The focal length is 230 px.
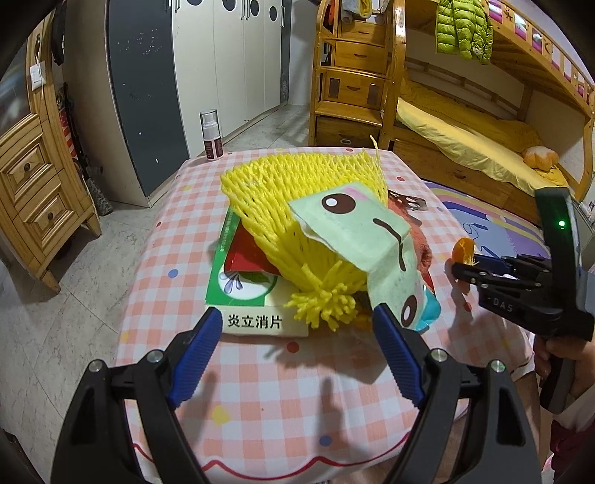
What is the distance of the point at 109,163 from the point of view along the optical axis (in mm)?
779

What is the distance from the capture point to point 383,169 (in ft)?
1.229

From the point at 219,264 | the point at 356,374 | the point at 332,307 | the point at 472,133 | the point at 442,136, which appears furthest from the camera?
the point at 472,133

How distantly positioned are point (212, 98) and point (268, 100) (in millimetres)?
907

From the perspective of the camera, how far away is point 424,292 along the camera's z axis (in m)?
0.177

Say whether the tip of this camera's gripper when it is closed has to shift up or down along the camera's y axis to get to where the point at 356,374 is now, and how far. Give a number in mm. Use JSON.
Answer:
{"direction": "down", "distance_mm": 59}

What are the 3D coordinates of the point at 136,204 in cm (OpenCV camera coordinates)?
(-83.6, -24.6, 96.6)

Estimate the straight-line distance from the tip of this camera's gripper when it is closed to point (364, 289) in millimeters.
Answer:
41

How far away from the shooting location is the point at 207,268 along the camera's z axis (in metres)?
0.219

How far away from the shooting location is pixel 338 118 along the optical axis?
3.981 ft

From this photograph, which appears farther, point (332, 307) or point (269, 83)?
point (269, 83)

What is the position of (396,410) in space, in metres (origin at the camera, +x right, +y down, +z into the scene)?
(0.075, 0.120, 0.130)

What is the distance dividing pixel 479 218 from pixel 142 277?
147.6 centimetres

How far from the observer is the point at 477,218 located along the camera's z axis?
3.286ft

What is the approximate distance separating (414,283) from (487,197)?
5.161ft

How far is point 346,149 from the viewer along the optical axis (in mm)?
420

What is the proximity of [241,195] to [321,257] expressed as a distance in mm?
85

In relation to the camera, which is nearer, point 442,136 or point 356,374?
point 356,374

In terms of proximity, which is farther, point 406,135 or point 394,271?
point 406,135

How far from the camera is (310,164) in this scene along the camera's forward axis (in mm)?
206

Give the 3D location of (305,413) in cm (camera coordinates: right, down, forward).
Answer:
(0.6, 11.4, 13.3)

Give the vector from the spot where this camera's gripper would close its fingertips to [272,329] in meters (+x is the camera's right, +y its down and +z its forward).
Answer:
(-0.018, 0.022, 0.031)

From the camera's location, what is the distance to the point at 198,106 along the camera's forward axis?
103.3 centimetres

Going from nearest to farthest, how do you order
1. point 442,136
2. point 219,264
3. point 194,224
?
1. point 219,264
2. point 194,224
3. point 442,136

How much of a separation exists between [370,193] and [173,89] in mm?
1180

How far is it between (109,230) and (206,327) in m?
1.190

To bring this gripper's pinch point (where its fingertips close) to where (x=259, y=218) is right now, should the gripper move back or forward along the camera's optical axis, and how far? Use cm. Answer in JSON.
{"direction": "forward", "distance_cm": 3.8}
